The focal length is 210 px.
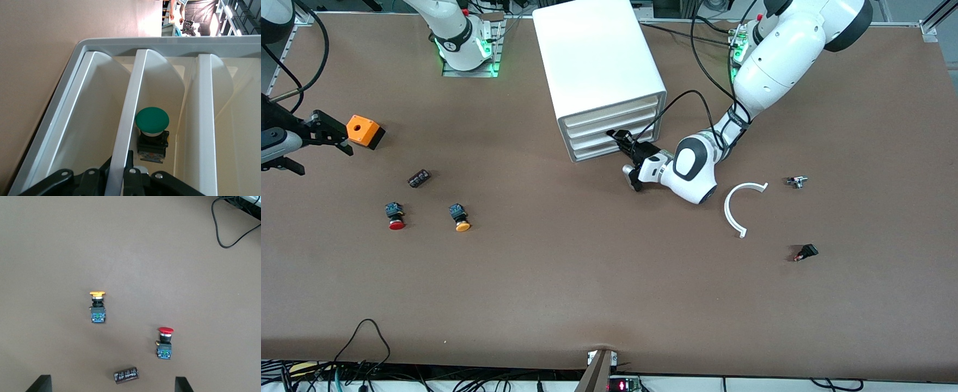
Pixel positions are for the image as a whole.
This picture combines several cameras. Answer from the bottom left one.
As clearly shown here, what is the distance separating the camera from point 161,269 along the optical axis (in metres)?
0.56

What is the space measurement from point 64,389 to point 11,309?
25.9 centimetres

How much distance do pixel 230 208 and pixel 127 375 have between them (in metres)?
0.51

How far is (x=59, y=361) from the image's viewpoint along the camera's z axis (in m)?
0.56

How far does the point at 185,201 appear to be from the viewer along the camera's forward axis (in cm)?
56.6

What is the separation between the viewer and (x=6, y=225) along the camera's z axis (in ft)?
1.86

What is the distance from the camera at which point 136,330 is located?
0.56 meters

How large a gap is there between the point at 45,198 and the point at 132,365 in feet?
1.65

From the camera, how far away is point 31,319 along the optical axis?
56.0 centimetres

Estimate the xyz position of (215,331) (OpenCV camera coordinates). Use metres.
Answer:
(0.227, 0.102, 0.559)

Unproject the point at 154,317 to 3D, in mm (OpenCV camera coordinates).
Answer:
(63, 62, 560)

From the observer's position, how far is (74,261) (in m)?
0.56

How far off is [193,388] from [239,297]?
0.900ft

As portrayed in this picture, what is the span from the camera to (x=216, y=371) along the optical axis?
557 mm
